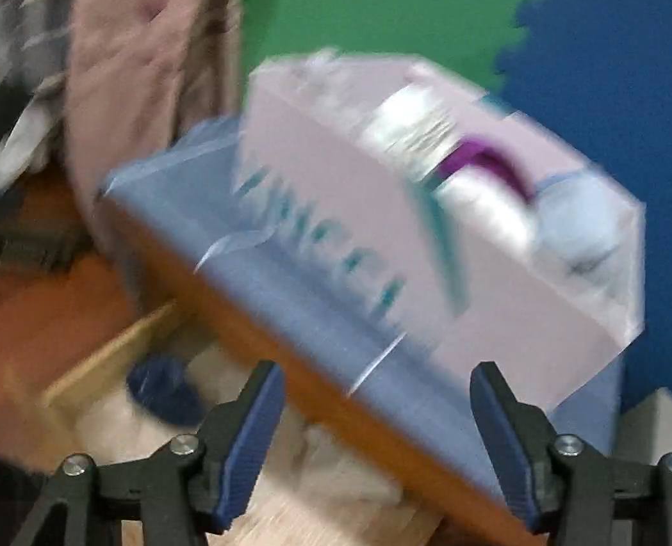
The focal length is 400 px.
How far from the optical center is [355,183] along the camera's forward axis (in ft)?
0.736

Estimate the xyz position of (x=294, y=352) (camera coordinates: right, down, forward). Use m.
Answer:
(-0.026, 0.048, 0.233)

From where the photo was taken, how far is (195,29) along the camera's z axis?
0.658 meters

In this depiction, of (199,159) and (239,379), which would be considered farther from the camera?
(239,379)

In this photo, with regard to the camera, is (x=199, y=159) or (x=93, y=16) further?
(x=93, y=16)

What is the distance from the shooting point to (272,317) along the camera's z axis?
0.238 meters

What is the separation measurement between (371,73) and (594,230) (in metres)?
0.261

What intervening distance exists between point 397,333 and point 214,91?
2.276 feet

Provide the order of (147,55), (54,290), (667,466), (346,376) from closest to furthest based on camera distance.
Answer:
(667,466) < (346,376) < (147,55) < (54,290)

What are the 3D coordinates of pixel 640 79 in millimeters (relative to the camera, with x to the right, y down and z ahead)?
(350, -227, 314)

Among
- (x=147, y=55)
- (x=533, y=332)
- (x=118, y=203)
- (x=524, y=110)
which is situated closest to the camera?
(x=533, y=332)

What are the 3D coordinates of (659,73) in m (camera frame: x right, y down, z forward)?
(0.367, -0.231, 0.292)

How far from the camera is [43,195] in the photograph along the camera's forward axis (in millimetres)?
874

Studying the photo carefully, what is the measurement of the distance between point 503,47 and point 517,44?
0.065ft

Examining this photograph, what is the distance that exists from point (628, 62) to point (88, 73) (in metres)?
0.853

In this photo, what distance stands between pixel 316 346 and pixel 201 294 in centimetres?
9.3

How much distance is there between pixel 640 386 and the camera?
0.463m

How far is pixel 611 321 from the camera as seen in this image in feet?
0.522

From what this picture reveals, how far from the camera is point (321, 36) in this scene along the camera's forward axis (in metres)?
0.586

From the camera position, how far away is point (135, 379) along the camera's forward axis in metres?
0.375

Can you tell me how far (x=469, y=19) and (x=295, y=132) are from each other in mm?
375

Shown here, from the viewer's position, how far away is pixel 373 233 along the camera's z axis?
0.767 feet

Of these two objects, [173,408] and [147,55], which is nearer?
[173,408]
